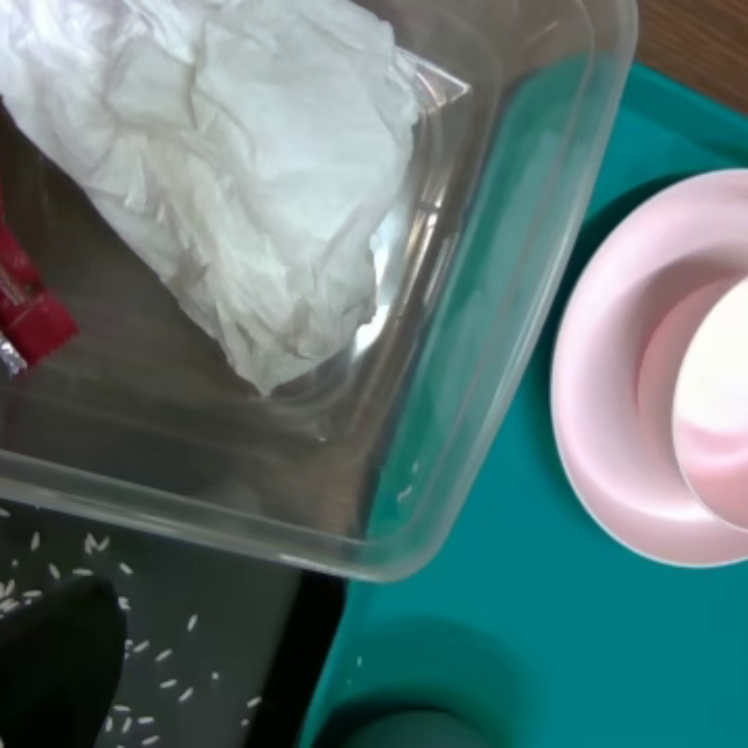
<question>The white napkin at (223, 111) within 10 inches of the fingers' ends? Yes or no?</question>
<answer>yes</answer>
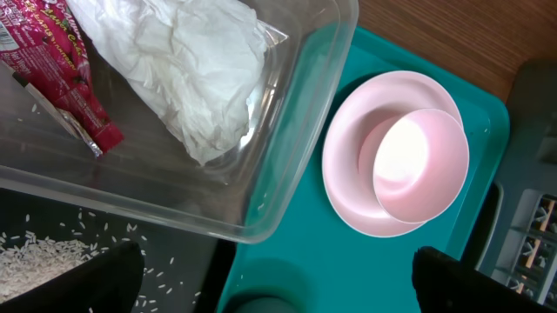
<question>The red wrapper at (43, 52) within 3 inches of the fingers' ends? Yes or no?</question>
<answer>no</answer>
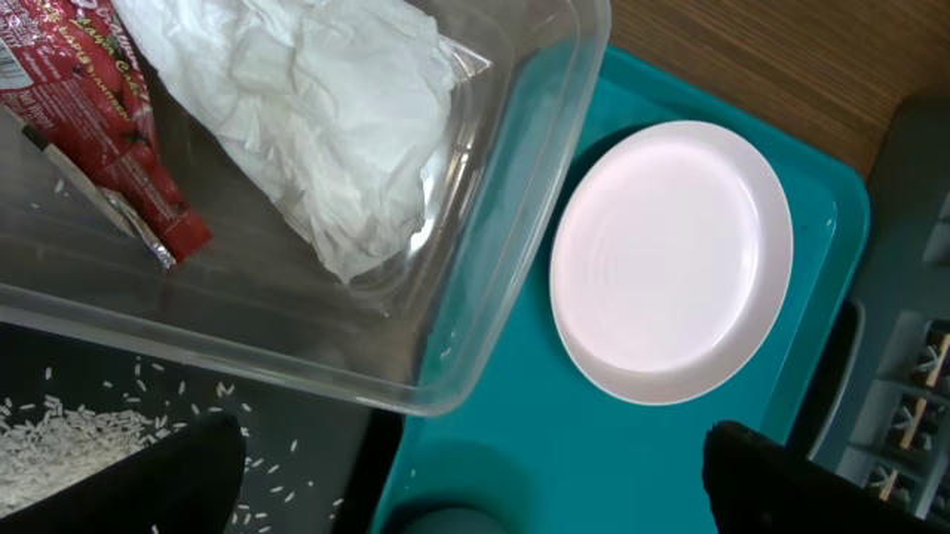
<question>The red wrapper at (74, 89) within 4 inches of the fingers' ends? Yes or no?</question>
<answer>no</answer>
